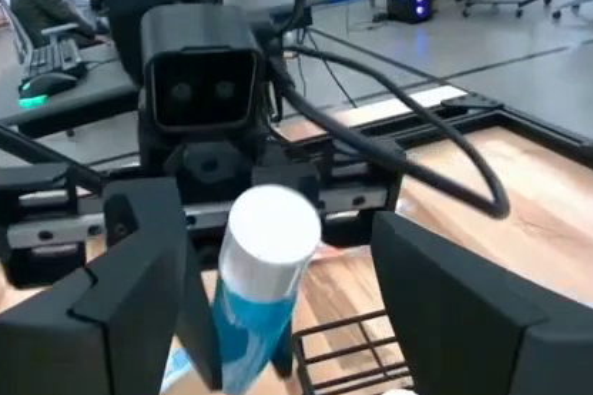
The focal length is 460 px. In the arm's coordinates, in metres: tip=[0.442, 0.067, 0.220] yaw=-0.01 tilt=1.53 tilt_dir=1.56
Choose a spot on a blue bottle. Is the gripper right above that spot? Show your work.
Blue bottle: at (271, 240)
Going straight down, the gripper lands at: (282, 241)
Offset right in the image ~ -0.002 m
Offset up in the image ~ 0.001 m
Image right, in the arm's axes = (cos(yaw), sin(yaw)) = (cos(-0.01), sin(-0.01)) = (1.000, -0.010)
Image up, in the arm's axes = (-sin(yaw), cos(yaw)) = (0.010, 1.000)
Move = offset right * image right + offset up * image up = -0.002 * (1.000, -0.010) + 0.001 * (0.010, 1.000) = (-0.002, 0.001) m
Goal = tip + move = (0.442, 0.067) + (-0.002, 0.001) = (0.440, 0.068) m
Length of the move = sqrt((-0.002)**2 + 0.001**2) = 0.002 m
Lined up (within 0.02 m)? 0.002 < 0.02, so yes
